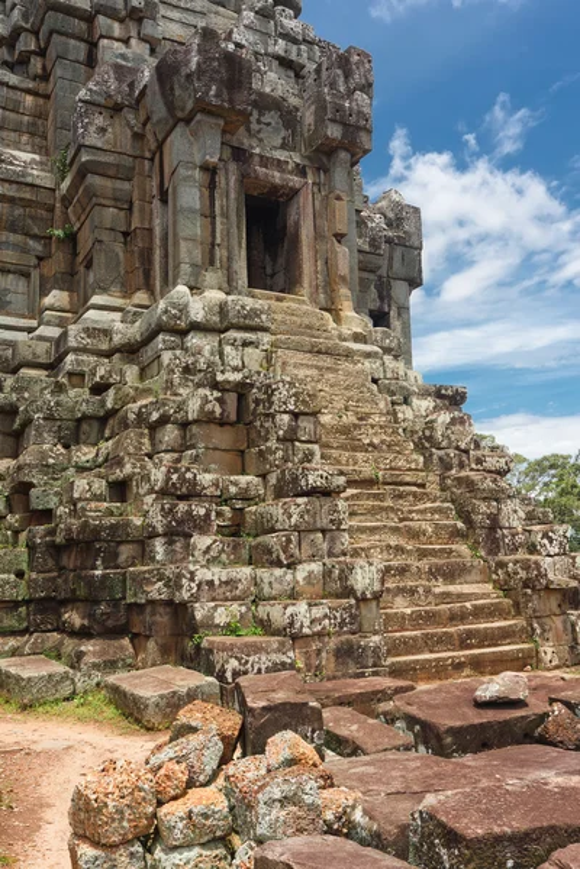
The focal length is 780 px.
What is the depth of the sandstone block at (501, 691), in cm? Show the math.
Edges: (473, 694), (529, 691)
Actual size ≈ 38.6 cm
Apparent size = sqrt((529 - 473)^2 + (694 - 691)^2) = 56 px
Distance = focal length * actual size / apparent size = 780 * 38.6 / 56 = 537.6 cm
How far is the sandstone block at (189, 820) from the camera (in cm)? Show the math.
Edges: (157, 827), (229, 809)
Actual size ≈ 36.0 cm
Apparent size = sqrt((229 - 157)^2 + (827 - 809)^2) = 74 px
Distance = focal length * actual size / apparent size = 780 * 36.0 / 74 = 379.5 cm
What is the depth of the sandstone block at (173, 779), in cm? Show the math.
Edges: (170, 760), (170, 801)
Actual size ≈ 20.5 cm
Apparent size = 801 - 760 = 41 px
Distance = focal length * actual size / apparent size = 780 * 20.5 / 41 = 390.0 cm
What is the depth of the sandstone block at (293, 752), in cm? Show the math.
Edges: (264, 756), (320, 757)
Actual size ≈ 29.1 cm
Apparent size = sqrt((320 - 264)^2 + (757 - 756)^2) = 56 px
Distance = focal length * actual size / apparent size = 780 * 29.1 / 56 = 405.3 cm
